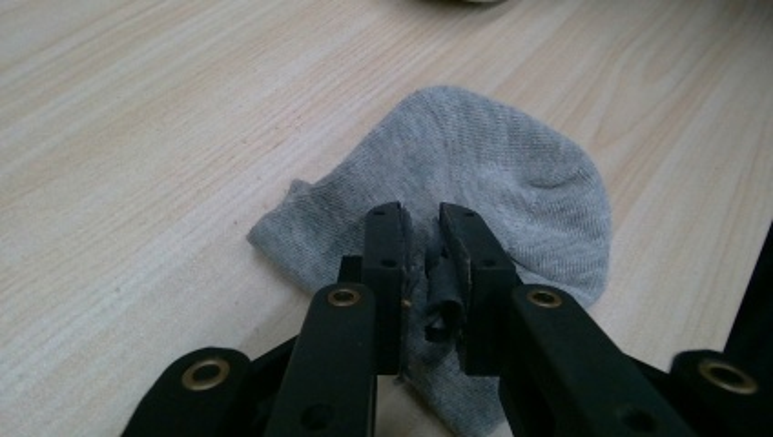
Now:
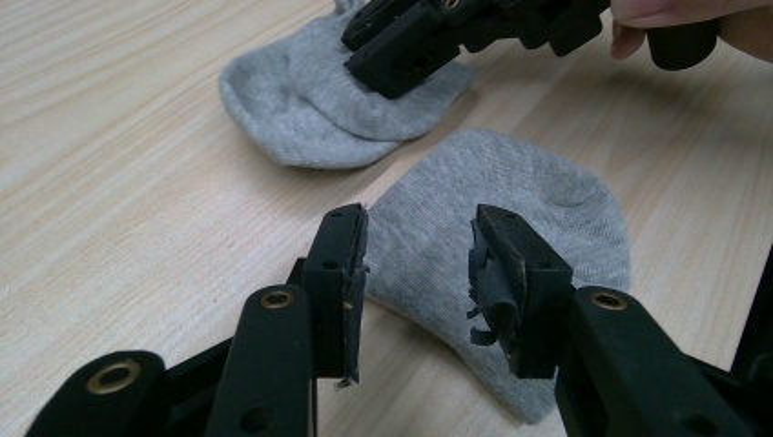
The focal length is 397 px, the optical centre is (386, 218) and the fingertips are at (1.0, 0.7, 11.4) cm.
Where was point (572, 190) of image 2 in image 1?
[550, 168]
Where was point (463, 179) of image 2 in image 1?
[418, 154]
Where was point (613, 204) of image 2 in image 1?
[597, 188]
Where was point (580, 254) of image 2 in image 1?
[549, 248]
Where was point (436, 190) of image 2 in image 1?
[387, 170]
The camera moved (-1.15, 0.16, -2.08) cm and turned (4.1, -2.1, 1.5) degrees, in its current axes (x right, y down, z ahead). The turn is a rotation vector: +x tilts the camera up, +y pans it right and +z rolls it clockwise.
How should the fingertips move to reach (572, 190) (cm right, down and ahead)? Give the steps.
Match in image 1: (550, 168)
Lens distortion: small
With the camera's turn undone = (550, 168) rotated by (-4.1, 2.1, -1.5) degrees = (565, 192)
Disparity in x = 565 - 572 = -7 px, too small to triangulate
Depth: about 14.1 cm
Right of the camera = (x - centre x) * depth / focal length = (572 - 386) * 14.1 / 397 = 6.6 cm
Down from the camera = (y - centre y) * depth / focal length = (190 - 218) * 14.1 / 397 = -1.0 cm
Offset = (right, down, depth) - fingertips = (6.6, -1.0, 14.1) - (1.0, 0.7, 11.4) = (5.6, -1.7, 2.7) cm
Between the fingers? no
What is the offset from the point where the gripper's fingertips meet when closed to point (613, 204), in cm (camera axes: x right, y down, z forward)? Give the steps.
Match in image 1: (597, 188)
Lens distortion: small
With the camera's turn undone = (597, 188) rotated by (-4.1, 2.1, -1.5) degrees = (615, 210)
Disparity in y = 210 - 204 = 6 px, too small to triangulate
Depth: about 14.3 cm
Right of the camera = (x - centre x) * depth / focal length = (613 - 386) * 14.3 / 397 = 8.2 cm
Down from the camera = (y - centre y) * depth / focal length = (204 - 218) * 14.3 / 397 = -0.5 cm
Offset = (right, down, depth) - fingertips = (8.2, -0.5, 14.3) - (1.0, 0.7, 11.4) = (7.2, -1.2, 2.9) cm
Between the fingers? no
